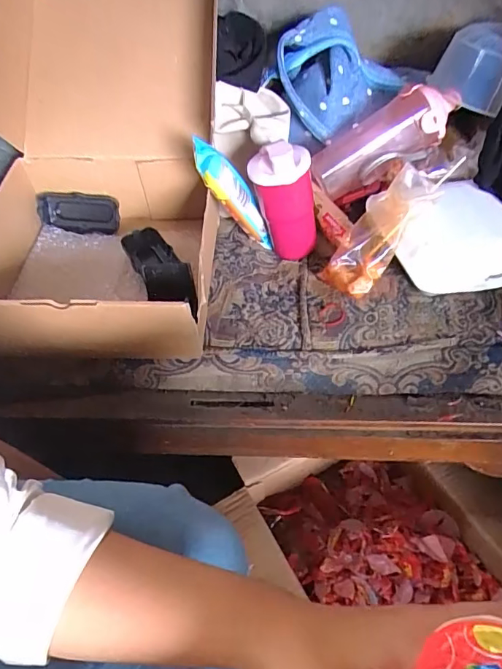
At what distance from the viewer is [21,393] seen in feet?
1.76

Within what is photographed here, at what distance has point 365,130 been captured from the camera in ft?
2.23

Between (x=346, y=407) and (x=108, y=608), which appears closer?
(x=108, y=608)

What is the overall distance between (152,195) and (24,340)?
0.27 m

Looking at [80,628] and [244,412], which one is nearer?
[80,628]

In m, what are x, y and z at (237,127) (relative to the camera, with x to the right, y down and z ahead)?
(-0.019, -0.287, 0.641)

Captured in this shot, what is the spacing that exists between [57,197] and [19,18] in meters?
0.29

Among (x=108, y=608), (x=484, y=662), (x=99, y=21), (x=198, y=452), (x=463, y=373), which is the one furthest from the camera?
(x=99, y=21)

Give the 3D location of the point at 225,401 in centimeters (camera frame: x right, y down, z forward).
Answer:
(-3.0, 7.9, 54.6)

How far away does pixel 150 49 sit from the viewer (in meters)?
0.61

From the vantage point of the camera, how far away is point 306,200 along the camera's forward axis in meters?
0.57

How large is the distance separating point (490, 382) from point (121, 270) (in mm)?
464

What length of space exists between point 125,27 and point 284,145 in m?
0.33

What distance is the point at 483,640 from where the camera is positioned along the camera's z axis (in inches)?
7.09

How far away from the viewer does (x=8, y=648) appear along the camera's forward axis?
0.904 ft

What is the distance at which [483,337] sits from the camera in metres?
0.52

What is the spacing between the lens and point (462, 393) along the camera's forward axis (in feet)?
1.74

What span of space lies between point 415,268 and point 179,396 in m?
0.32

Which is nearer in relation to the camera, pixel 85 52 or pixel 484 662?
pixel 484 662

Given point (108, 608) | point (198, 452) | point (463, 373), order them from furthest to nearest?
point (198, 452), point (463, 373), point (108, 608)

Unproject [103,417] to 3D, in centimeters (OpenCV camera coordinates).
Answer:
(-17.1, 9.7, 54.0)

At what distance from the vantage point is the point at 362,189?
2.160 feet

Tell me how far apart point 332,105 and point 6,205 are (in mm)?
467
